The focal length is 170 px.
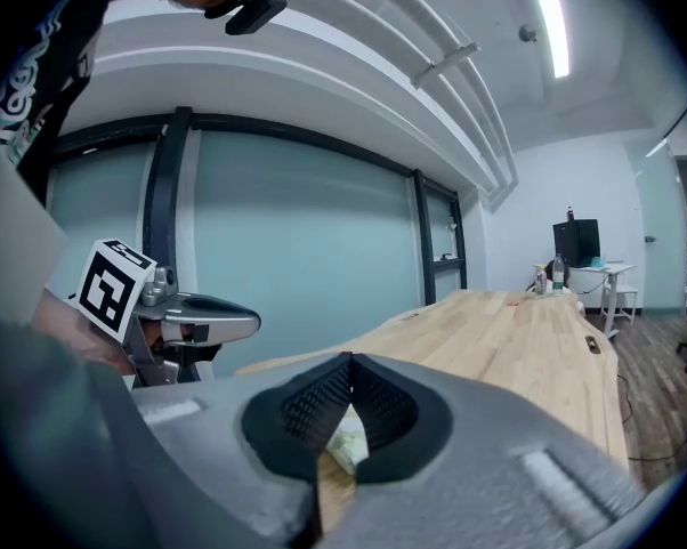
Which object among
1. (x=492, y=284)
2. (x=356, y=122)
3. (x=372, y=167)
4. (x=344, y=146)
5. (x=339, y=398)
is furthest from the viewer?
(x=492, y=284)

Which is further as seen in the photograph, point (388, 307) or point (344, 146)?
point (388, 307)

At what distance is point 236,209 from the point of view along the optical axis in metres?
0.67

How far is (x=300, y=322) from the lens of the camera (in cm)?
83.9

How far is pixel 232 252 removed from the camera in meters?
0.67

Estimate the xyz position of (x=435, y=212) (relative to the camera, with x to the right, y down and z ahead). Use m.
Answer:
(0.870, -0.583, 1.459)

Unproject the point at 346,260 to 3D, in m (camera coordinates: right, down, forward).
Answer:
(0.016, -0.078, 0.969)

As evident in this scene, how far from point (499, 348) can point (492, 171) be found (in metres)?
2.15

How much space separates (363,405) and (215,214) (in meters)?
0.85

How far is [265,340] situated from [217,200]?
67.0 cm

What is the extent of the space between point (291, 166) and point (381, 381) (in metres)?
0.98

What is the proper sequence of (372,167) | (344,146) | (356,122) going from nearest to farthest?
(356,122) < (344,146) < (372,167)

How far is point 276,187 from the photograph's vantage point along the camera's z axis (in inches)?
29.72

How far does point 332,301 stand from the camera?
930 millimetres

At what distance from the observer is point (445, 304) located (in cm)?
79.5

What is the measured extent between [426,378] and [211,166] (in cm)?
98.3

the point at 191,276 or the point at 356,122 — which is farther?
the point at 356,122

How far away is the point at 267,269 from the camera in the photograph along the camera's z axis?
0.75 meters

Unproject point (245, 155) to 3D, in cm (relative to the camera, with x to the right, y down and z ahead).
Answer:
(-47.3, -56.4, 66.5)

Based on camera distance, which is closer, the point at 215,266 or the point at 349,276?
the point at 215,266

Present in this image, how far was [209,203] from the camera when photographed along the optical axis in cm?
60.7

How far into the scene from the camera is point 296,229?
0.81m

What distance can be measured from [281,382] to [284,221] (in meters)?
0.82
